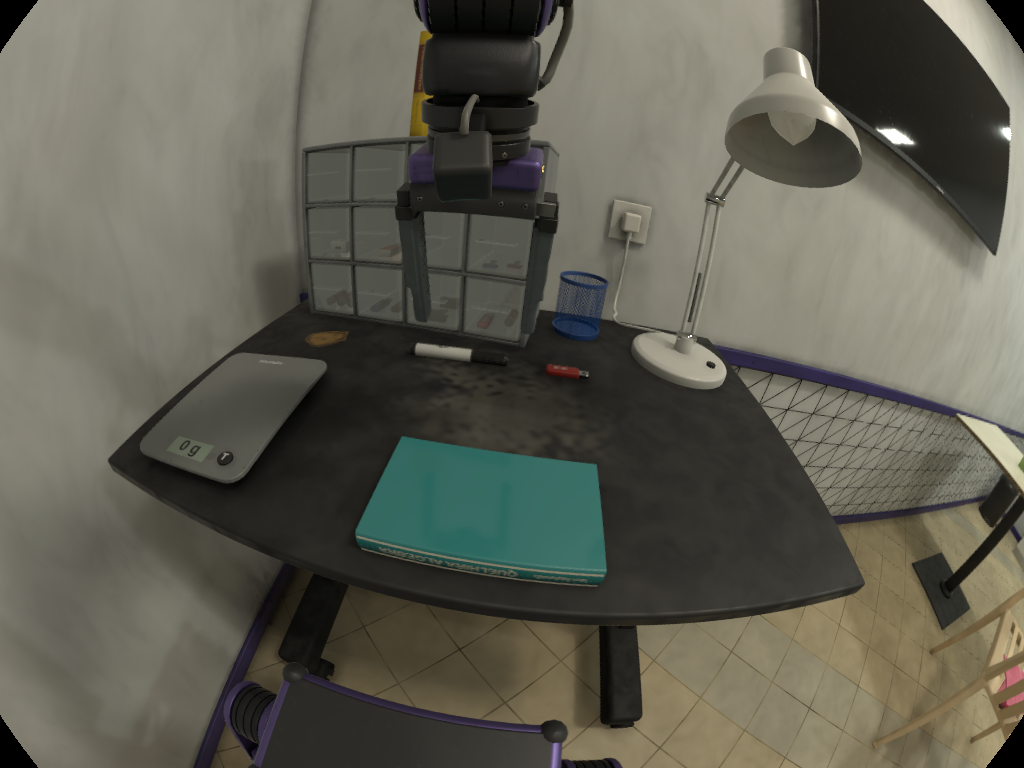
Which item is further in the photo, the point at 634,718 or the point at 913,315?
the point at 913,315

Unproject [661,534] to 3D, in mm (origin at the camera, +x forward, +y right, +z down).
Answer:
(279, 128, 129)

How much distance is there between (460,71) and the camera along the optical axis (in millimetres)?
137

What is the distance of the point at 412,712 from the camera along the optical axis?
0.899 ft

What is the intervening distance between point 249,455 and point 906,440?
201.1cm

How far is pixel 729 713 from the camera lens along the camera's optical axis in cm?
58.1

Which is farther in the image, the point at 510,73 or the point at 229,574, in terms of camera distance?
the point at 229,574

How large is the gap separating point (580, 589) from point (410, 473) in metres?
0.161

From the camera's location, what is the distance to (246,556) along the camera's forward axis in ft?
2.208

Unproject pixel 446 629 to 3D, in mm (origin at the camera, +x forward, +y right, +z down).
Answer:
(820, -175, 656)

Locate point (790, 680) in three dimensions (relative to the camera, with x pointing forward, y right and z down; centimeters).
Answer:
(62.0, 84.7, 90.2)

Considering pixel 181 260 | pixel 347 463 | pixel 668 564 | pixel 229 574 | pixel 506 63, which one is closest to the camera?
pixel 506 63

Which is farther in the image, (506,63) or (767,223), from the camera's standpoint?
(767,223)

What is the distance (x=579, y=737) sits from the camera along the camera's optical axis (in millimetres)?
579

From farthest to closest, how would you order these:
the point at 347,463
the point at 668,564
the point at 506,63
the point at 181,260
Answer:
the point at 181,260 → the point at 347,463 → the point at 668,564 → the point at 506,63

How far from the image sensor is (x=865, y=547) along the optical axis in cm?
100.8

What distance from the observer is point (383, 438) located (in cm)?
34.9

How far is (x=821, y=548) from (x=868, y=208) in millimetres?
924

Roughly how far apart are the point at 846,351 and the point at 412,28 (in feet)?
4.570

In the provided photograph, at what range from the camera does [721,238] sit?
684 millimetres

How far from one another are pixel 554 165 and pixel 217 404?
0.557 m

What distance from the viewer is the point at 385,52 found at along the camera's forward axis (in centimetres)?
53.0

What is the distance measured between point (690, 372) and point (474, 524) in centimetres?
40.6
